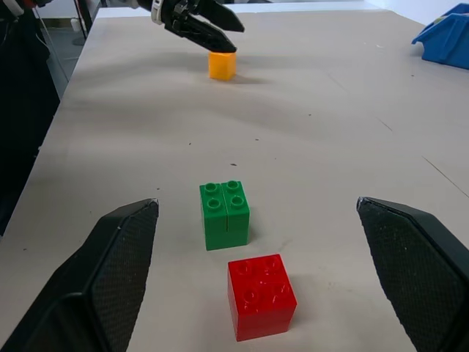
straight-line distance the orange-yellow cube at pixel (221, 64) to the green cube at pixel (224, 214) = 0.286 m
the green cube at pixel (224, 214) camera distance = 0.180 m
farther object (the orange-yellow cube at pixel (221, 64) | the red cube at pixel (260, 295)) = the orange-yellow cube
